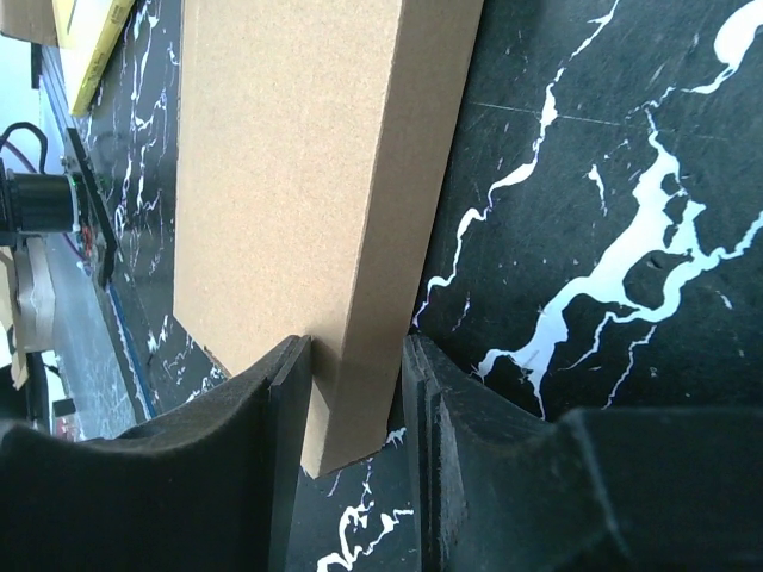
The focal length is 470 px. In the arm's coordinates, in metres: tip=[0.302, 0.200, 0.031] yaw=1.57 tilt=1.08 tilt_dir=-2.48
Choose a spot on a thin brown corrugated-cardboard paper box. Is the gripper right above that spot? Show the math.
Thin brown corrugated-cardboard paper box: pixel (318, 106)
Spot straight below the gripper: (357, 343)
Gap right in the image: about 0.000 m
Gap up in the image: about 0.070 m
Image right, in the arm's axes = (cos(yaw), sin(yaw)) = (cos(1.57), sin(1.57)) = (0.001, 1.000)
Image up, in the arm's axes = (-sin(yaw), cos(yaw)) = (-1.000, 0.001)
Move = gap right * image right + gap up * image up = 0.000 * (0.001, 1.000) + 0.070 * (-1.000, 0.001) = (-0.070, 0.000) m
Goal = tip + move = (0.302, 0.200) + (-0.070, 0.000) = (0.232, 0.200) m
Length of the move = sqrt((-0.070)^2 + 0.000^2) = 0.070 m
Lined up (within 0.02 m)? 0.070 >= 0.02, so no
